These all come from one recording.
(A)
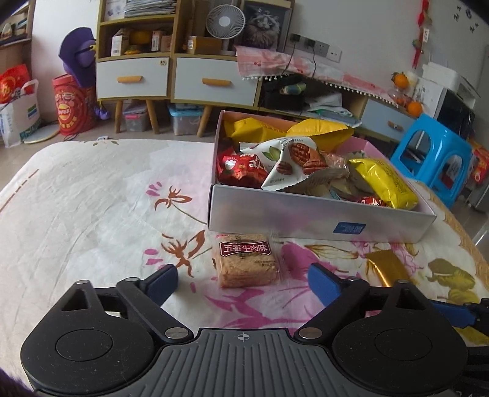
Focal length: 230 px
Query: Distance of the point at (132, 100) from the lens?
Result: 97.4cm.
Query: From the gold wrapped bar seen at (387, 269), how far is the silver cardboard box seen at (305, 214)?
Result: 9.2cm.
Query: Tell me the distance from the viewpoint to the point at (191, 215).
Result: 20.5cm.
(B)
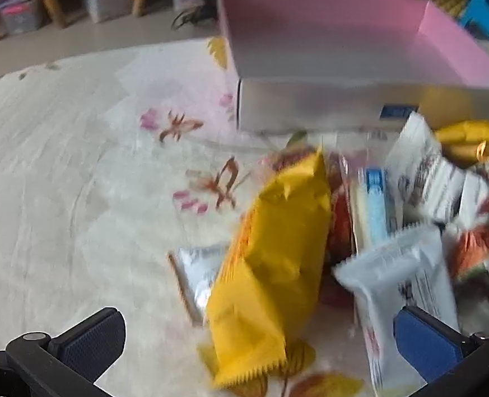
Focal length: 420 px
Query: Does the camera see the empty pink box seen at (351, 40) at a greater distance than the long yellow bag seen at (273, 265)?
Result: Yes.
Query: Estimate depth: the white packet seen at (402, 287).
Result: 18.5cm.
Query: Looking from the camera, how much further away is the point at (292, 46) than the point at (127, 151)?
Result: 9.9cm.
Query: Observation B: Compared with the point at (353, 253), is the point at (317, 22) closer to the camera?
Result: No.
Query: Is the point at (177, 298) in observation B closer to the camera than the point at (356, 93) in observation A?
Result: Yes.
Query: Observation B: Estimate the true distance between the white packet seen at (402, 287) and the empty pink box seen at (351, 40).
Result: 31.8cm.
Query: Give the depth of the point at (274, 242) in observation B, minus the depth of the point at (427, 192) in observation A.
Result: -16.7cm.
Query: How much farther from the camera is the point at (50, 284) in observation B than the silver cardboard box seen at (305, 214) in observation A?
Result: 5.0cm.
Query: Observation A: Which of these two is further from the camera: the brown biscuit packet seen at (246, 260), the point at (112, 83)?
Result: The point at (112, 83).
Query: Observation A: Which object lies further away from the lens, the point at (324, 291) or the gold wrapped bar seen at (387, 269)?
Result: The gold wrapped bar seen at (387, 269).
